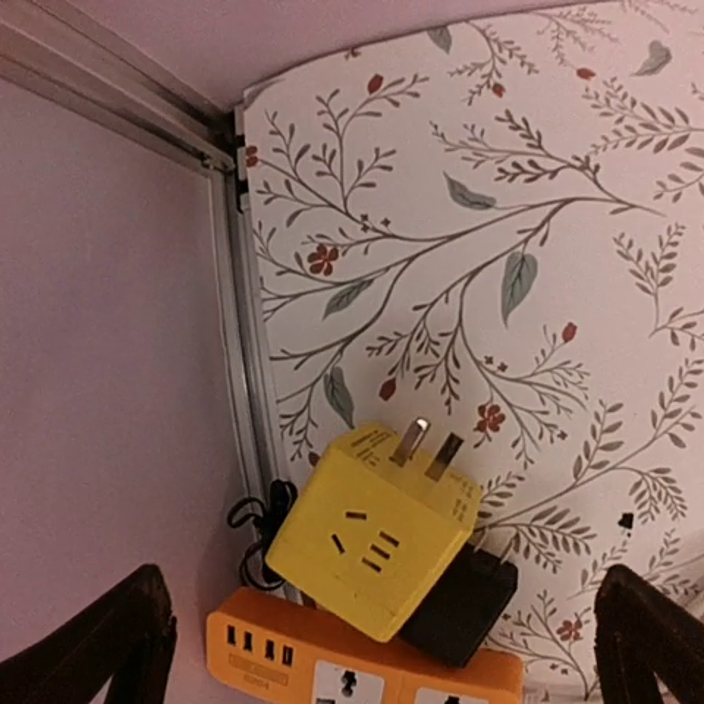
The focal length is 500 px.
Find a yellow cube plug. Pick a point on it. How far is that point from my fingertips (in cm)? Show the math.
Where the fingertips would meet: pixel (383, 603), depth ≈ 9.3 cm
Yellow cube plug: pixel (380, 519), depth ≈ 16.6 cm
Forward = object depth - fingertip depth = 16.6 - 9.3 = 7.3 cm
Right of the fingertips ≈ -0.1 cm
Down from the fingertips ≈ 0.8 cm
Distance = sqrt(forward^2 + right^2 + down^2) = sqrt(7.3^2 + (-0.1)^2 + 0.8^2) = 7.3 cm
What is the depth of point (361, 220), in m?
0.230
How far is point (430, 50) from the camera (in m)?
0.222
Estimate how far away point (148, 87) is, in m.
0.213
